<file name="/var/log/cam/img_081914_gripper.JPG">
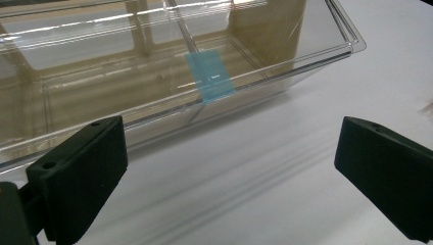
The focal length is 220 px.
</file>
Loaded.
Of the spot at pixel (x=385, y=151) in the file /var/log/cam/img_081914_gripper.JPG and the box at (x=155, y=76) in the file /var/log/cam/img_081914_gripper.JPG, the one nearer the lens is the spot at pixel (x=385, y=151) in the file /var/log/cam/img_081914_gripper.JPG.
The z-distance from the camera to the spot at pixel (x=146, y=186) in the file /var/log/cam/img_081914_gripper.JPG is 17.8 centimetres.
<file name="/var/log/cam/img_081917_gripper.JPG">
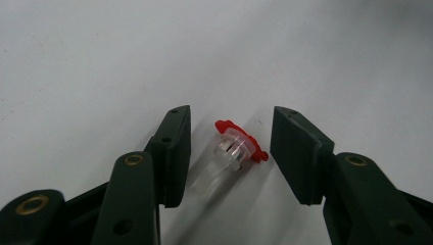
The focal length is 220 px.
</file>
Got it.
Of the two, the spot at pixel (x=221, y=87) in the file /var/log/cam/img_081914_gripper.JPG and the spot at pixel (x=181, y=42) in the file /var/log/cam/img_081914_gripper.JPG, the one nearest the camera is the spot at pixel (x=221, y=87) in the file /var/log/cam/img_081914_gripper.JPG.
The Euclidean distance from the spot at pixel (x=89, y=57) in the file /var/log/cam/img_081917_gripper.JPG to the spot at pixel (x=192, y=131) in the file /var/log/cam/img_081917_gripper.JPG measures 6.3 centimetres.
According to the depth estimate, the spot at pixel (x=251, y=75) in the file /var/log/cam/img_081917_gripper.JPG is 11.6 centimetres from the camera.
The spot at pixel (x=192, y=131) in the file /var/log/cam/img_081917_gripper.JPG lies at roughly 10.0 centimetres from the camera.
